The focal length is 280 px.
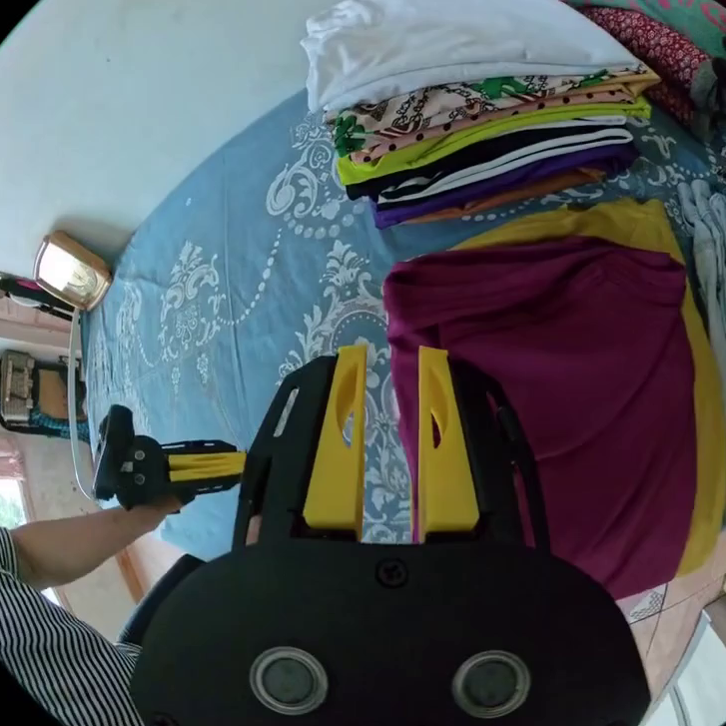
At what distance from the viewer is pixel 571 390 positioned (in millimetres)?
232

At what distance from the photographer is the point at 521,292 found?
252 mm

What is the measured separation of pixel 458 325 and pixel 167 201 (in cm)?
130.6

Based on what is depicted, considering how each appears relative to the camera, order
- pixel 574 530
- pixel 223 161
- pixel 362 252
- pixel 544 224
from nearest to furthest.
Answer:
1. pixel 574 530
2. pixel 544 224
3. pixel 362 252
4. pixel 223 161

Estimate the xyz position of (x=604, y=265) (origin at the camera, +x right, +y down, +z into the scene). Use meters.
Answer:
(0.266, -0.110, 0.228)

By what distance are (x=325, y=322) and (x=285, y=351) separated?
10.4cm

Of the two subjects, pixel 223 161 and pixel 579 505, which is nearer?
pixel 579 505

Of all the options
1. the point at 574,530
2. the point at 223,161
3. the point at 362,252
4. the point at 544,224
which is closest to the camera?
the point at 574,530

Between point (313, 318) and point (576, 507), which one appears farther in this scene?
point (313, 318)

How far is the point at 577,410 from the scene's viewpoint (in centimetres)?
22.9

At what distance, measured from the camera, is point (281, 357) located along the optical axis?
0.542 metres

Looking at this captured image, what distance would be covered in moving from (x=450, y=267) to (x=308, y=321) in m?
0.302

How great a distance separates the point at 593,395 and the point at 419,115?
34.3 cm

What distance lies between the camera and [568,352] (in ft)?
0.773

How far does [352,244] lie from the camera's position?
19.33 inches

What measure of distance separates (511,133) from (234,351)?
653 mm

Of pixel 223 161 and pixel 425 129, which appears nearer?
pixel 425 129

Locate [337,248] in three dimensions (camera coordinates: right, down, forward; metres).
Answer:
(-0.052, -0.215, 0.505)

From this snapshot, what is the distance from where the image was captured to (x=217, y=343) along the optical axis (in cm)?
64.9

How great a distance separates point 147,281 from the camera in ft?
2.971

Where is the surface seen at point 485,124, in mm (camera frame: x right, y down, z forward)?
(135, -279, 236)

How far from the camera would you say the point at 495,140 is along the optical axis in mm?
264

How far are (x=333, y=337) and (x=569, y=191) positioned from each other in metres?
0.468
